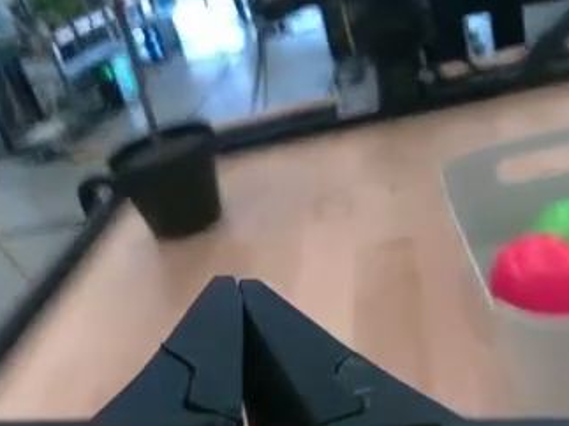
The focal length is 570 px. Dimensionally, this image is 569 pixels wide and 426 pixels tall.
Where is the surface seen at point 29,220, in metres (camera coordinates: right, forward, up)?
(-1.598, 3.369, -0.050)

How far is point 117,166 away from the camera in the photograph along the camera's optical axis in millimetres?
599

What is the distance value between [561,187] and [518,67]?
330 mm

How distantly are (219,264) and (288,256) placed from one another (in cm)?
6.7

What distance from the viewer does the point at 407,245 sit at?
1.600ft

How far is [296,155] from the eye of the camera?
2.368ft

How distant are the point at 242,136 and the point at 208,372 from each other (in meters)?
0.745

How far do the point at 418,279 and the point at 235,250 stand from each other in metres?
0.181

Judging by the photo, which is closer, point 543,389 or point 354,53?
point 543,389

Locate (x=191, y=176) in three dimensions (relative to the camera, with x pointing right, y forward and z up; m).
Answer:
(-0.095, 0.567, 0.036)

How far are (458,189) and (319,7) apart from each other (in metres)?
0.238

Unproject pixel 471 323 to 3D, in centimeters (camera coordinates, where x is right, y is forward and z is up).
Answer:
(11.8, 39.2, -7.1)

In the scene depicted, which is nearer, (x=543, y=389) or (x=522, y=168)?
(x=543, y=389)

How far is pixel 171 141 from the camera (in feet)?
2.062

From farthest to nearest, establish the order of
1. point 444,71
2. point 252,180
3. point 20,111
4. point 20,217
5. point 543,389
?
1. point 20,111
2. point 20,217
3. point 444,71
4. point 252,180
5. point 543,389

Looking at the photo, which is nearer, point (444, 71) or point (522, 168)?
point (522, 168)

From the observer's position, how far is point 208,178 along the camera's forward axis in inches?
23.19

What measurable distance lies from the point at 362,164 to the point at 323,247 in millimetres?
166

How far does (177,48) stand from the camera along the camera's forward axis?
4.691 metres

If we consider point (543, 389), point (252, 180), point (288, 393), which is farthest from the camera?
point (252, 180)

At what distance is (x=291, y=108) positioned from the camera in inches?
33.55

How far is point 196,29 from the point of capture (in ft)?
15.195

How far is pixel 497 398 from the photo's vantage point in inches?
13.21
